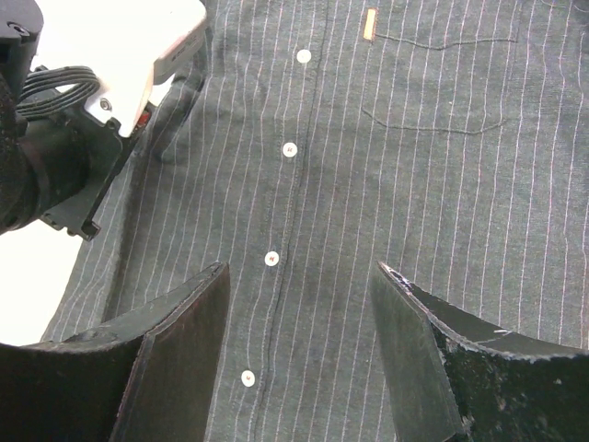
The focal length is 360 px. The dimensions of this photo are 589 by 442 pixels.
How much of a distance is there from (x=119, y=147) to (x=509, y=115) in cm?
25.8

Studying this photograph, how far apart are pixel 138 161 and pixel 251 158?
10.0 centimetres

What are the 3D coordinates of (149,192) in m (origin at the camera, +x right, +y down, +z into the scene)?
(-0.134, -0.030, 0.318)

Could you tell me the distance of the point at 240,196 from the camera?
11.80 inches

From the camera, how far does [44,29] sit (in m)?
0.167

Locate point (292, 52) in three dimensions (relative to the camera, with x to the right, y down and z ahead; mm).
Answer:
(-8, -149, 310)

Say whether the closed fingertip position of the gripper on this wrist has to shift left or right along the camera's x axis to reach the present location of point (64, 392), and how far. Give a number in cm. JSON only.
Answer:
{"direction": "left", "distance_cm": 3.3}

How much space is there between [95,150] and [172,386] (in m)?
0.157

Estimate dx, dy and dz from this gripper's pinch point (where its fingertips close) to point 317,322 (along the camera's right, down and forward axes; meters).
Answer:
(0.013, 0.053, 0.118)

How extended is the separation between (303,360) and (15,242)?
1.035 feet

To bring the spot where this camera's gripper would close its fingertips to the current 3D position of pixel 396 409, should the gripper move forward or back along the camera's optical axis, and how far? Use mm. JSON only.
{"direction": "back", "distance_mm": 42}

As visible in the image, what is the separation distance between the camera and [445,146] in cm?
26.6

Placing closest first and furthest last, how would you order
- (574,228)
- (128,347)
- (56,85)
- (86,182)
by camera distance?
1. (128,347)
2. (56,85)
3. (86,182)
4. (574,228)

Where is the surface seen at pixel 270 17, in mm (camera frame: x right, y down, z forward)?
(-28, -186, 318)

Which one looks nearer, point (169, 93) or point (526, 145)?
point (526, 145)

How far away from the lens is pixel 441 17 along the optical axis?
28.2 centimetres

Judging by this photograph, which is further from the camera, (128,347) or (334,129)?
(334,129)

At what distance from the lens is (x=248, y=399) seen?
0.885 ft

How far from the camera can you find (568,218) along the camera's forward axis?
238mm

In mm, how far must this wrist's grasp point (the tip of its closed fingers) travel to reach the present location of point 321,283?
126

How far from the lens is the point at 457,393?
0.214ft

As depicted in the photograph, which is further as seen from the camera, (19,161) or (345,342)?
(345,342)

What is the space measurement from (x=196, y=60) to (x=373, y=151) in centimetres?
17.4

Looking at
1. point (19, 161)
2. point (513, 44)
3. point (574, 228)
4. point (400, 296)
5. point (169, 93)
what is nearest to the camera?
point (400, 296)

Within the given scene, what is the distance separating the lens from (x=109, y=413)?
2.41 inches

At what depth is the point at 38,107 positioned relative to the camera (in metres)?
0.174

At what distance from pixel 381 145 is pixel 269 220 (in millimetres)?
105
